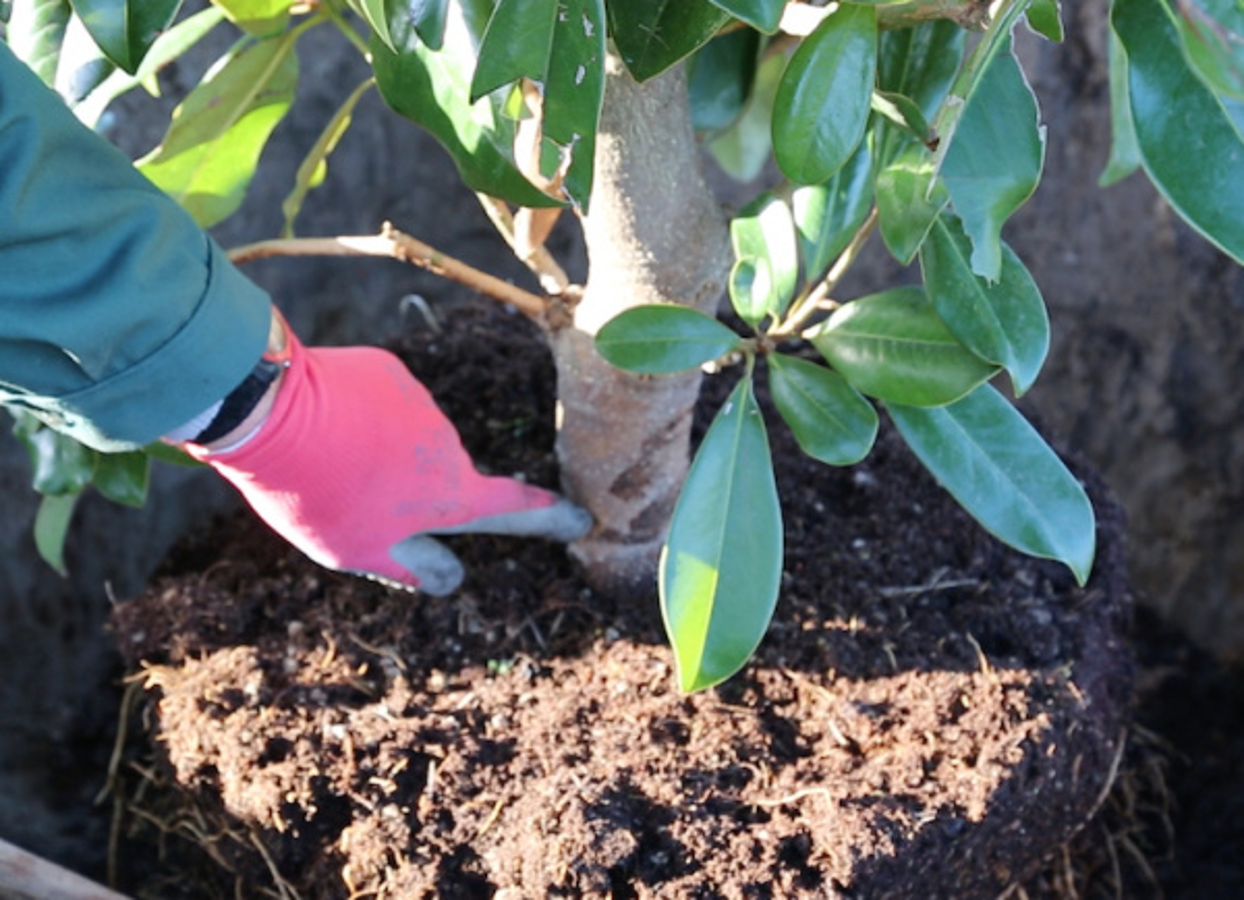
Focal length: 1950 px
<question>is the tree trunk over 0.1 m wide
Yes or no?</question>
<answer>no</answer>
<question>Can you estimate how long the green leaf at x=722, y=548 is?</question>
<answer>0.138 m</answer>
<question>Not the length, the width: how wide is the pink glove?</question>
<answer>0.102 m</answer>
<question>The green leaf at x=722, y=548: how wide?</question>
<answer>0.050 m</answer>
